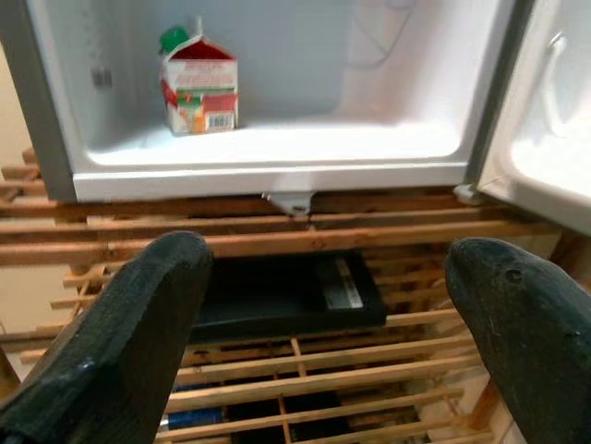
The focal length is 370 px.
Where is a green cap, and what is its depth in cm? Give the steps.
Position in the image: (175, 36)
Endpoints: (162, 46), (185, 29)
Apparent size = √((185 - 162)² + (46 - 29)²) = 29 px
Physical size ≈ 2.8 cm
Depth = focal length · physical size / apparent size = 370 · 2.8 / 29 = 35.7 cm
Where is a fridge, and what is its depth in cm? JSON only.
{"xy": [366, 94], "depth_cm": 51.0}
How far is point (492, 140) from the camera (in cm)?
32.7
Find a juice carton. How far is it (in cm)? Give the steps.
Position in the image: (199, 71)
Endpoints: (199, 34), (199, 132)
Apparent size = 132 - 34 = 98 px
Physical size ≈ 9.1 cm
Depth = focal length · physical size / apparent size = 370 · 9.1 / 98 = 34.4 cm
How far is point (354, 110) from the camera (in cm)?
50.8
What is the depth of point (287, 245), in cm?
29.9
